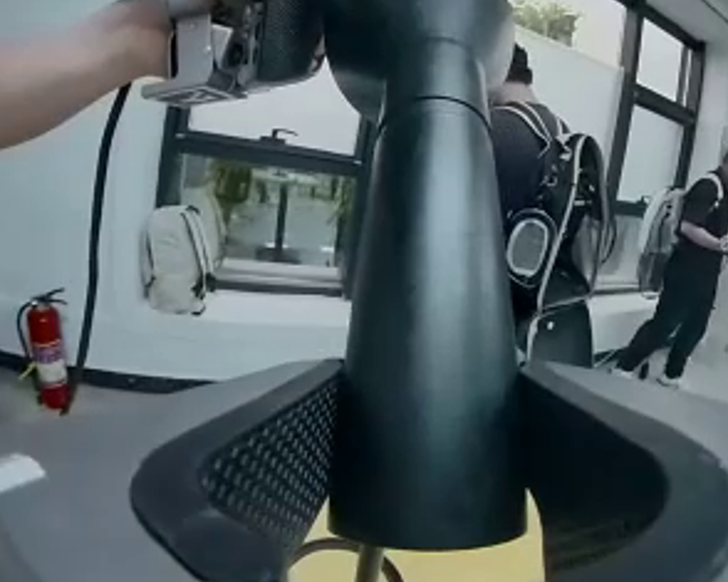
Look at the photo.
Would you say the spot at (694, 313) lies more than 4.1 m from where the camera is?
no

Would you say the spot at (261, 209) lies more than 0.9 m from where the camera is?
yes

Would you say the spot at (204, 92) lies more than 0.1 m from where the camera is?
yes

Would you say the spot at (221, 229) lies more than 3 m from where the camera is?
no

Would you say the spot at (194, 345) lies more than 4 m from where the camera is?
no

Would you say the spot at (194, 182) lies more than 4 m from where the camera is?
no

